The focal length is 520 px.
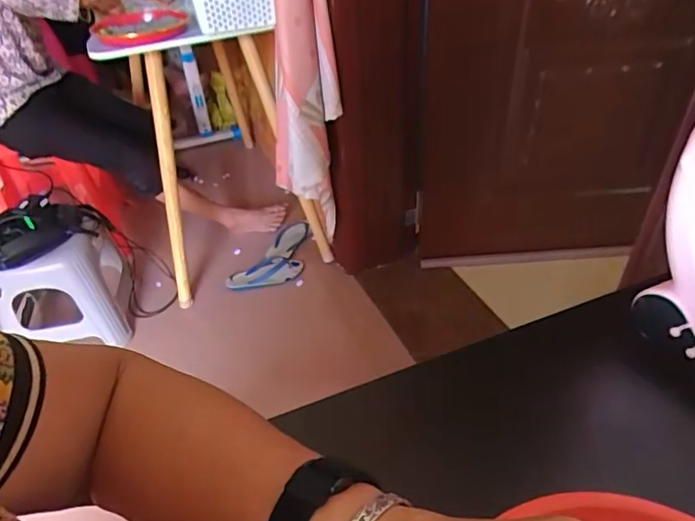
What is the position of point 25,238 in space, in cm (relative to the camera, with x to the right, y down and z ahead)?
(-79.1, -5.3, 127.3)

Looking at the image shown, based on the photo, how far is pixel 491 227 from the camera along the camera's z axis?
1673 mm

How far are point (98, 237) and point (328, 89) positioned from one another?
705 mm

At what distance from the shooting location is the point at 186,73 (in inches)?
85.33

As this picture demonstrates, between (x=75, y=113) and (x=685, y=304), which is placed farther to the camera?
(x=75, y=113)

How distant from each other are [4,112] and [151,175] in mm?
395

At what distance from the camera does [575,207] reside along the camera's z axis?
1550mm

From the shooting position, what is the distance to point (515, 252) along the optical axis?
167.2 centimetres

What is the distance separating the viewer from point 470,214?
167.7 centimetres

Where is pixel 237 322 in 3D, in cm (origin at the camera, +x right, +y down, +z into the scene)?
(-37.3, 21.1, 174.5)

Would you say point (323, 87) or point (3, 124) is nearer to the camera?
point (323, 87)

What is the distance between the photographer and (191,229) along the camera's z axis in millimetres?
1747

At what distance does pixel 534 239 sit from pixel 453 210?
0.27 meters

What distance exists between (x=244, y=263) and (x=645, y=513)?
62.48 inches

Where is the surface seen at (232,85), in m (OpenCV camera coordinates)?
(-0.487, -0.738, 2.203)

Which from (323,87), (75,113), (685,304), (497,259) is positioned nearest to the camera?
(685,304)

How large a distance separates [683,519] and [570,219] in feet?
4.66

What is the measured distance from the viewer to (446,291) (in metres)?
1.60

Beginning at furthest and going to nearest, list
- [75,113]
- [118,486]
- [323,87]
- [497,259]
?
1. [497,259]
2. [75,113]
3. [323,87]
4. [118,486]

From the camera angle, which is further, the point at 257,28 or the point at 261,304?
the point at 261,304

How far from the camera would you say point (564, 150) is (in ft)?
4.82

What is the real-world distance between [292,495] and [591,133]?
1.46 m

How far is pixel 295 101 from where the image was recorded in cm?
120.9
